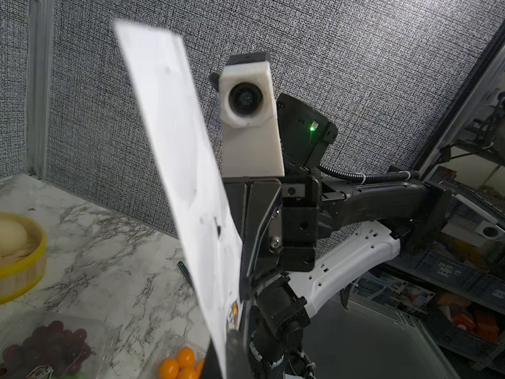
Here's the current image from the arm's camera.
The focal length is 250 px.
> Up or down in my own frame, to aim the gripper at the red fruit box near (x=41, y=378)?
You'd move down.
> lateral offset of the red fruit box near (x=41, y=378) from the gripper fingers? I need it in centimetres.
My estimate is 19.8 centimetres left.
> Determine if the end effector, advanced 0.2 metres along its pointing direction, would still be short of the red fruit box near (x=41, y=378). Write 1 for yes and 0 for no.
0
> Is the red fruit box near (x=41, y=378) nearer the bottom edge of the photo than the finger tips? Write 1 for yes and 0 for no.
1.
